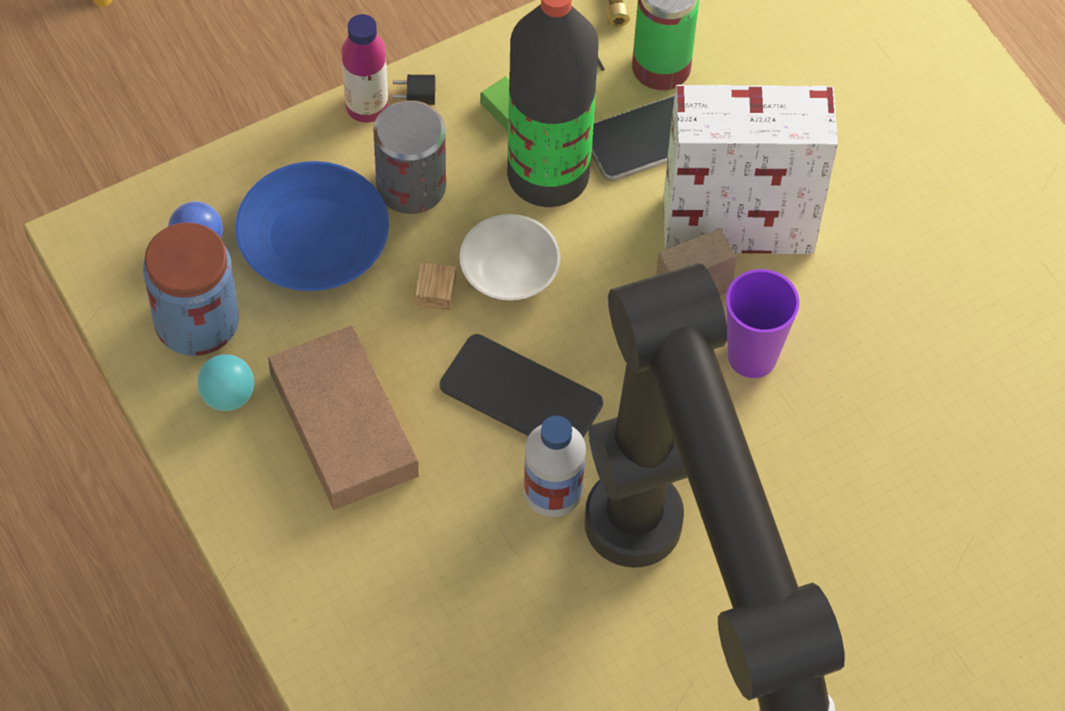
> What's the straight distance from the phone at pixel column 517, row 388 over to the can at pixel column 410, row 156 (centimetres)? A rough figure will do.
approximately 26 centimetres
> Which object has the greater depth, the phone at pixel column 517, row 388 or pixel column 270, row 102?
pixel column 270, row 102
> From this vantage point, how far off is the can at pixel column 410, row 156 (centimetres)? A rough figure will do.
approximately 273 centimetres
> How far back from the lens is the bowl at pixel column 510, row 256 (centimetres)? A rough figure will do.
approximately 280 centimetres
